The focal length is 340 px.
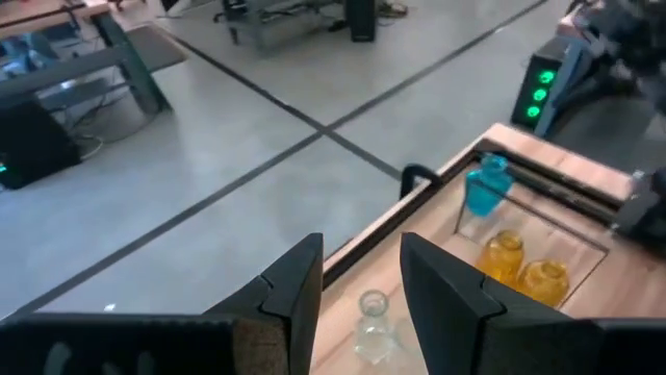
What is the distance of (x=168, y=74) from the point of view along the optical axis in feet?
10.938

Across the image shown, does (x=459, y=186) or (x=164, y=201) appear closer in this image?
(x=459, y=186)

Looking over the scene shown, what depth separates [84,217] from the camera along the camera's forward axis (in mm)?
2024

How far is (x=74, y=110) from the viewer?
264.6 cm

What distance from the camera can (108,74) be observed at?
2771mm

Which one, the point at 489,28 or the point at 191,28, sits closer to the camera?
the point at 489,28

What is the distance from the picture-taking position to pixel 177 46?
12.480 ft

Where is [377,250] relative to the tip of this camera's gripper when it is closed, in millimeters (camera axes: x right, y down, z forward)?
(74, 101, 566)

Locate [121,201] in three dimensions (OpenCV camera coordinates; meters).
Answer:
(-1.342, 0.071, 2.097)

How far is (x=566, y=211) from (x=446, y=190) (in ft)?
0.811

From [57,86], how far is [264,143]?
1.563 meters

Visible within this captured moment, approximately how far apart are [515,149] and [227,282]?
1.368 m

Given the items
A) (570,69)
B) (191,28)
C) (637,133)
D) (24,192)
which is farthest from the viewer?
(191,28)

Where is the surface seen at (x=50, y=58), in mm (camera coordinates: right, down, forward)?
(-2728, -1259, 3193)

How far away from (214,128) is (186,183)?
24.33 inches

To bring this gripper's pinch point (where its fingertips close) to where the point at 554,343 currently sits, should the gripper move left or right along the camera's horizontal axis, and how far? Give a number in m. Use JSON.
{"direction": "right", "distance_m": 0.019}

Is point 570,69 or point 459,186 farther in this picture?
point 570,69

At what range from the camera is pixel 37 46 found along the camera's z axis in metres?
3.170

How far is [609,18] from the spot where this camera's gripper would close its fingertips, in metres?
0.453

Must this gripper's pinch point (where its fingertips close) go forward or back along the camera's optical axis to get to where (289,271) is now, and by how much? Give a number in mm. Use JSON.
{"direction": "back", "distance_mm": 33}

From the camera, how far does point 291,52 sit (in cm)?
349.3

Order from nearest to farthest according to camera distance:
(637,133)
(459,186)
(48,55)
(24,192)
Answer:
(459,186), (637,133), (24,192), (48,55)

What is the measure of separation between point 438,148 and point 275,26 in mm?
2441

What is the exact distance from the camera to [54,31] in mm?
3444

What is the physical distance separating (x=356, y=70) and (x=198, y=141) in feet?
5.119

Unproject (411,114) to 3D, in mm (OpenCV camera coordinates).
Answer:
(580, -578, 2555)

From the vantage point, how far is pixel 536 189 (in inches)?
29.73
